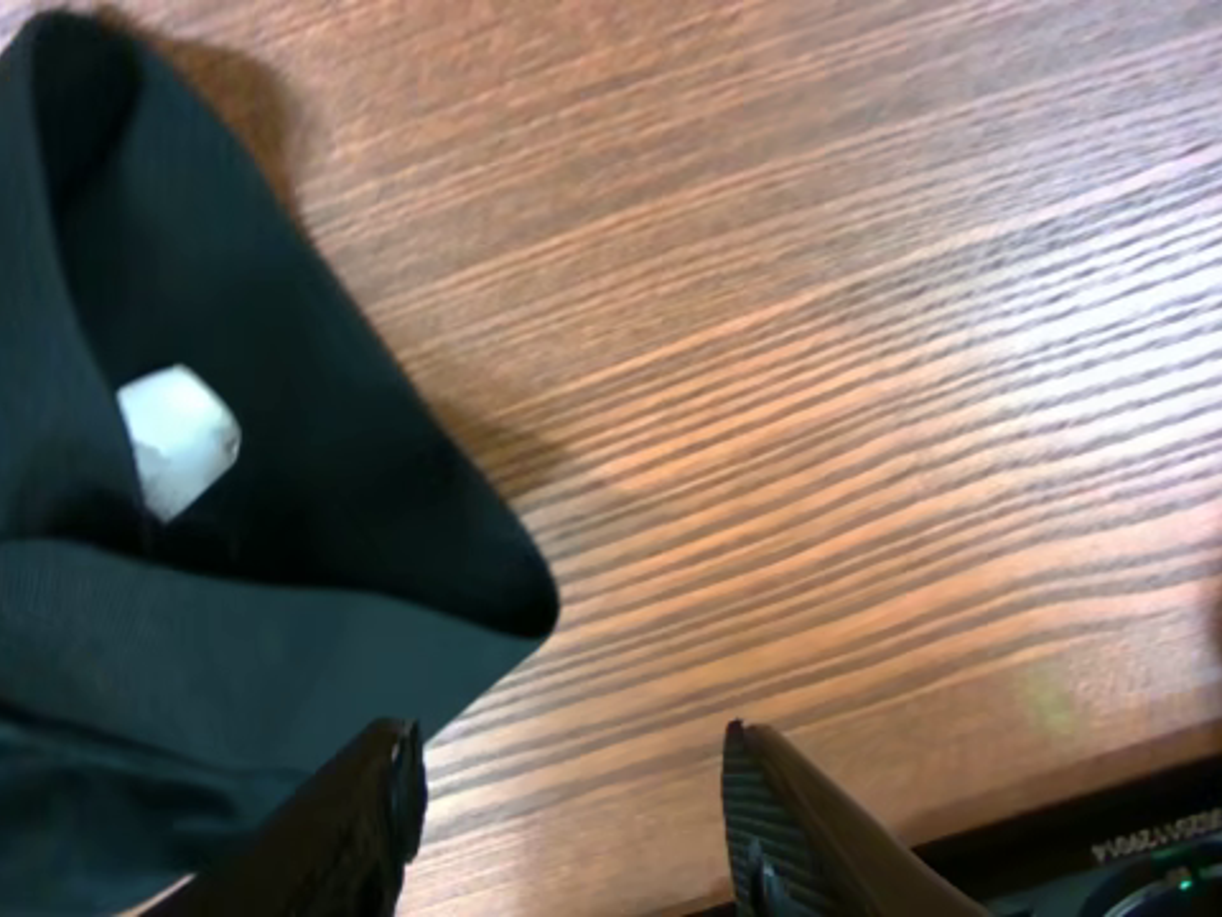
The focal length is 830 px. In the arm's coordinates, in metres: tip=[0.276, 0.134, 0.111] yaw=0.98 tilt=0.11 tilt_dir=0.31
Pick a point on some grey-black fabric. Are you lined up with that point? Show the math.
Grey-black fabric: at (75, 676)
Going straight down, the gripper lands at: (531, 357)
Gap right in the image ~ -0.105 m
Gap up in the image ~ -0.055 m
Image right, in the arm's axes = (cos(yaw), sin(yaw)) = (cos(0.98), sin(0.98)) = (0.557, 0.830)
Image up, in the arm's axes = (-sin(yaw), cos(yaw)) = (-0.830, 0.557)
Move = gap right * image right + gap up * image up = -0.105 * (0.557, 0.830) + (-0.055) * (-0.830, 0.557) = (-0.013, -0.118) m
Target = tip + move = (0.276, 0.134) + (-0.013, -0.118) = (0.263, 0.016) m
Length of the move = sqrt((-0.013)**2 + (-0.118)**2) = 0.119 m
Lined up (within 0.02 m)? 0.119 >= 0.02, so no
